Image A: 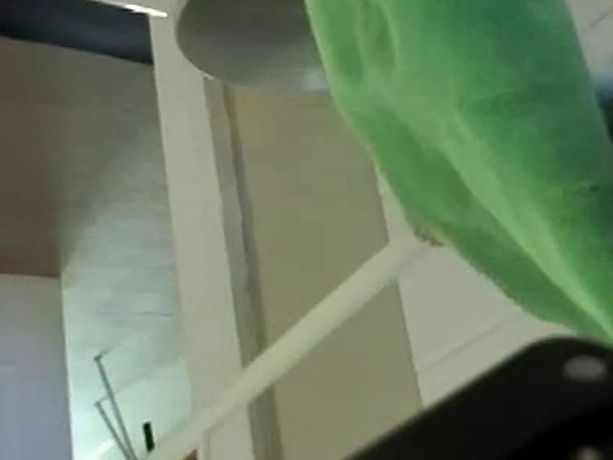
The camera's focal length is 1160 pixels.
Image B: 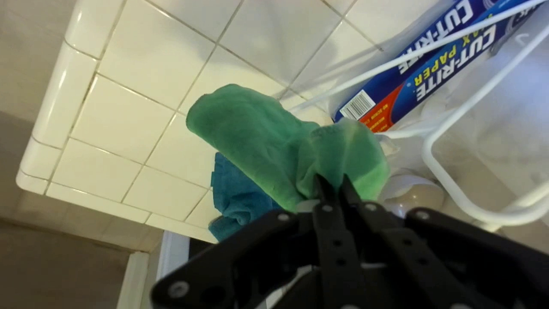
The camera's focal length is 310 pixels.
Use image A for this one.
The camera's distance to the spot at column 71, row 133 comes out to 3.0 m.
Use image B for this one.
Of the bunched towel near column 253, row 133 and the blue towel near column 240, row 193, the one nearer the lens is the bunched towel.
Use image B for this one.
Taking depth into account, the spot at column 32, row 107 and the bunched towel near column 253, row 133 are 1.6 m apart.
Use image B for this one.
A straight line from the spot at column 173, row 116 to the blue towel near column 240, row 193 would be 0.2 m long.
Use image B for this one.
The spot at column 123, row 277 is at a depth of 2.3 m.
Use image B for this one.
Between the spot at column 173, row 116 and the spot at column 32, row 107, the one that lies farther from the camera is the spot at column 32, row 107.
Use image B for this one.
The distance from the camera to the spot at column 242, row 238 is 0.1 m.
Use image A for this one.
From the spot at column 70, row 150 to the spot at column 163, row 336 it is 1.5 m.
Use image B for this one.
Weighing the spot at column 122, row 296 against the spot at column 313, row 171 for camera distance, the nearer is the spot at column 313, row 171.
